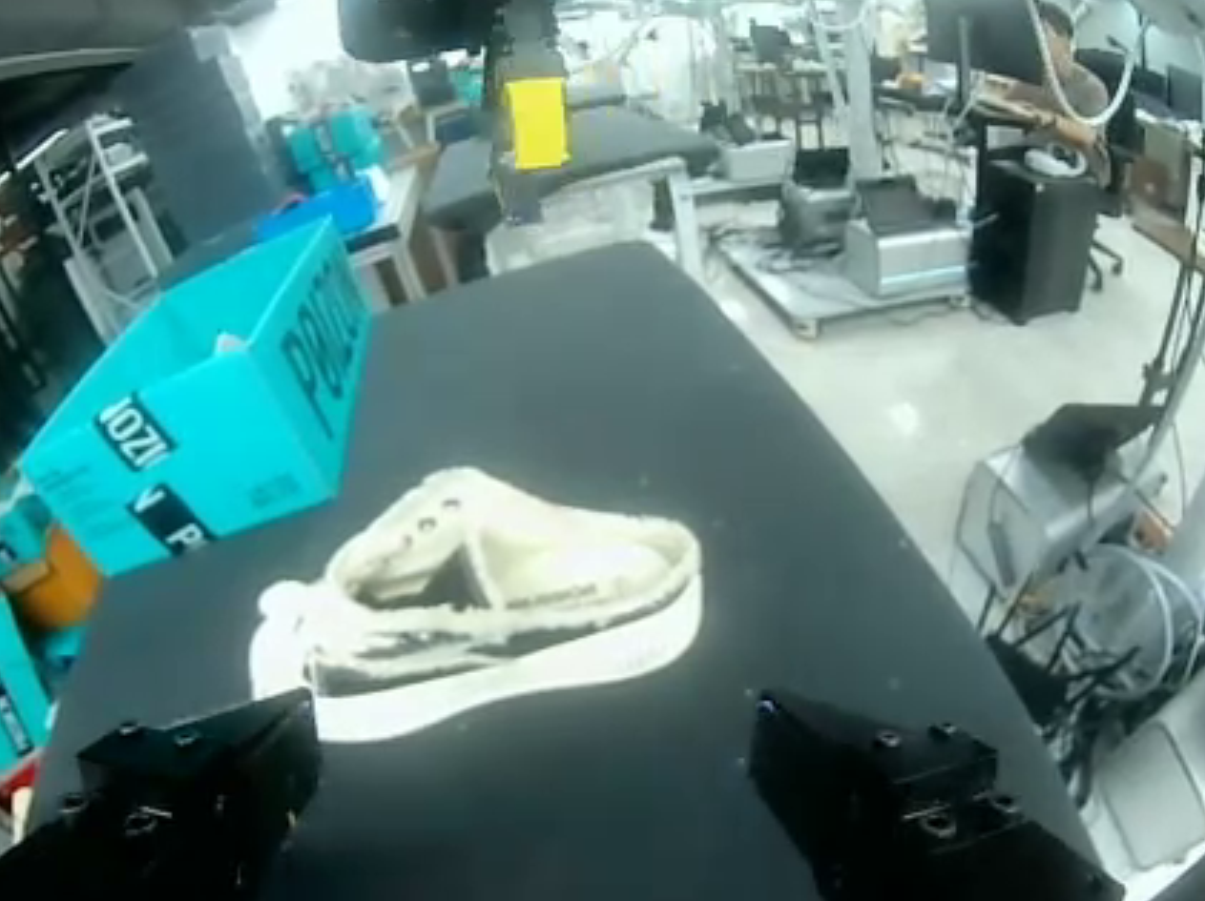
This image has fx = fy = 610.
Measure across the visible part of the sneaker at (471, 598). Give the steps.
Real size ≈ 12.6 cm
Opposite edges: (440, 472), (497, 700)
Apparent size = √((497 − 440)² + (700 − 472)²) = 235 px
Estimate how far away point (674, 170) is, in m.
1.221
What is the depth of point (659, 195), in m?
1.321
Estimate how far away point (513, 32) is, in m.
0.205
